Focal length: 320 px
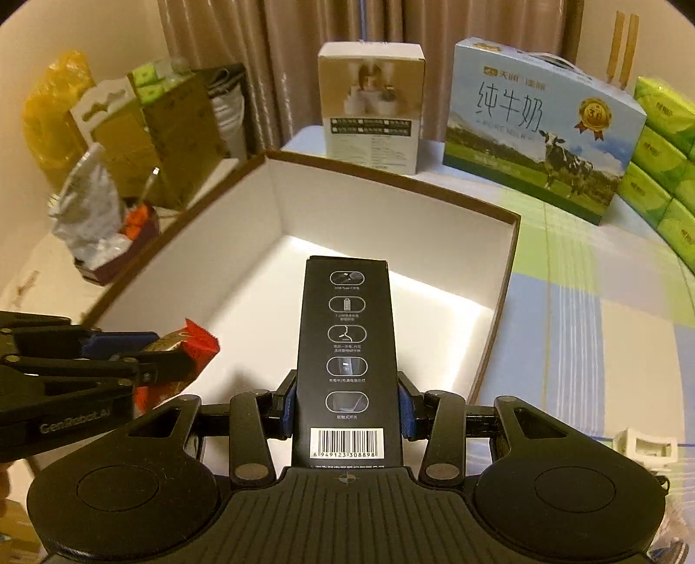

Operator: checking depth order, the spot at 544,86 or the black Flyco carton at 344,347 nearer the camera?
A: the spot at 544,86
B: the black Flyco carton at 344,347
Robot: B: the black Flyco carton at 344,347
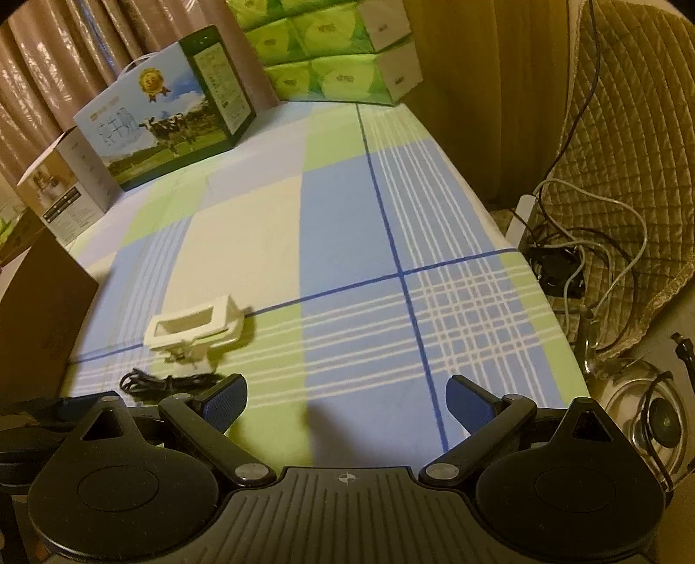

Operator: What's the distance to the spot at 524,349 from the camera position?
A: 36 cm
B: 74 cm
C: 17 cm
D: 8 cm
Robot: C: 17 cm
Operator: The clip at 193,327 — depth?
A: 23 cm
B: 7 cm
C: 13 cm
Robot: A: 23 cm
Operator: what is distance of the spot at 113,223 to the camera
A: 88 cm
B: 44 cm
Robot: B: 44 cm
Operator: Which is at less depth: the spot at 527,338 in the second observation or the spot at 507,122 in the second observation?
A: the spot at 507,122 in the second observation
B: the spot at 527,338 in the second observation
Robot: B: the spot at 527,338 in the second observation
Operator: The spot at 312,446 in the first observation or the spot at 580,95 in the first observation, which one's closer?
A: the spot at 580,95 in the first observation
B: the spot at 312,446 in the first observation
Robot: B: the spot at 312,446 in the first observation
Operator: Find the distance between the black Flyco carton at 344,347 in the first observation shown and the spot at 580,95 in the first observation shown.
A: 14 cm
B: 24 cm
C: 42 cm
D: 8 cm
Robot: C: 42 cm
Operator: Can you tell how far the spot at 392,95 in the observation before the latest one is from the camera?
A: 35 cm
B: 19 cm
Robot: A: 35 cm
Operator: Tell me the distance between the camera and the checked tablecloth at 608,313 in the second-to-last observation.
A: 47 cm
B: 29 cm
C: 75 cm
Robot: B: 29 cm
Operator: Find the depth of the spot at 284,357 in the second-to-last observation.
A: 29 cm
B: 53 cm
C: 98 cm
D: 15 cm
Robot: A: 29 cm
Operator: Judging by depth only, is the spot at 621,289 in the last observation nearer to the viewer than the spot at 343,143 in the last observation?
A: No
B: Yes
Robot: A: No
